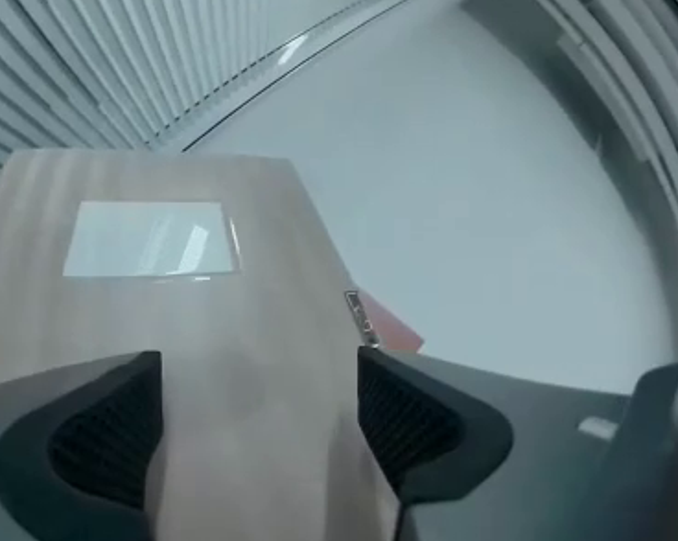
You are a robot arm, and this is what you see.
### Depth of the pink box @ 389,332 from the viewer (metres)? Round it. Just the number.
0.33

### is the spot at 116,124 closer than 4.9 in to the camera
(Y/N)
N

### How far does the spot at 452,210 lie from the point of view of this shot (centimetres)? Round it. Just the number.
93

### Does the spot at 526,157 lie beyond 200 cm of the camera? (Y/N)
N

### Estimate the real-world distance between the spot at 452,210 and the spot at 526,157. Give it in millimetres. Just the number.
506

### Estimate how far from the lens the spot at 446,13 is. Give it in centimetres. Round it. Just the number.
101

